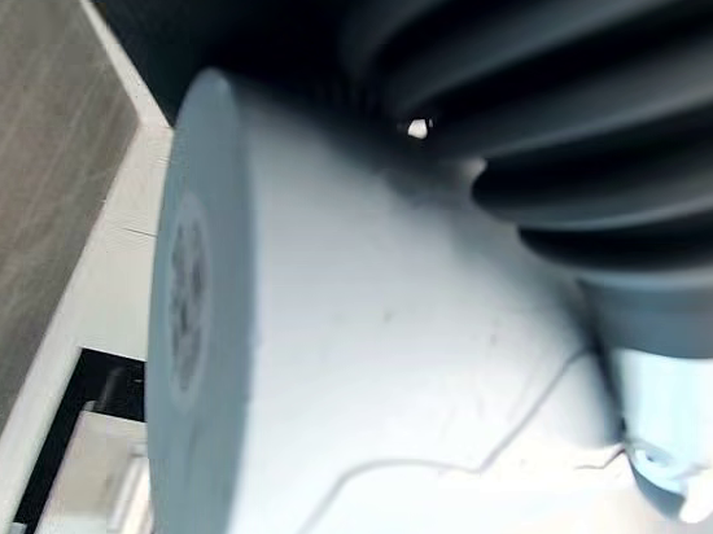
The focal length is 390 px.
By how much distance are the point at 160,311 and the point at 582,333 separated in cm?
8.7

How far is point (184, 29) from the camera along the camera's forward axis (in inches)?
2.75

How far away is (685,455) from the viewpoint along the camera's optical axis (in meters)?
0.071

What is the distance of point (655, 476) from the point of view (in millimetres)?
78

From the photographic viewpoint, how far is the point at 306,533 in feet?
0.176

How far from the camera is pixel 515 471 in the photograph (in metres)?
0.066

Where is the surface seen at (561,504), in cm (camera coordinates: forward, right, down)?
(7.7, 4.2, 4.9)

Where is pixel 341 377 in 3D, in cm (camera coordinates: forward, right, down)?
(5.6, -0.2, 1.6)

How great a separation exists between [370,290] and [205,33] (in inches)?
2.06

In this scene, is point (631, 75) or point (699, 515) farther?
point (699, 515)

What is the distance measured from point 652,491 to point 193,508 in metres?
0.091

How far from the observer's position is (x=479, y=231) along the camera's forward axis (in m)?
0.067

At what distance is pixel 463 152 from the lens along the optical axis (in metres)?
0.062

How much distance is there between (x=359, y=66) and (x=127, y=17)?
0.043 m

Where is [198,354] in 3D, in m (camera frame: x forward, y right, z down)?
(0.066, -0.026, 0.015)

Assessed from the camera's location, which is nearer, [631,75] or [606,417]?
[631,75]

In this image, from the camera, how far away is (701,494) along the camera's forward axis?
74 millimetres

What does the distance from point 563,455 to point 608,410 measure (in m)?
0.013

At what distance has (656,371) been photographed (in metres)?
0.065

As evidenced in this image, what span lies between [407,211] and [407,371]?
0.025 m

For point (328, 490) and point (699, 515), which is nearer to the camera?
point (328, 490)
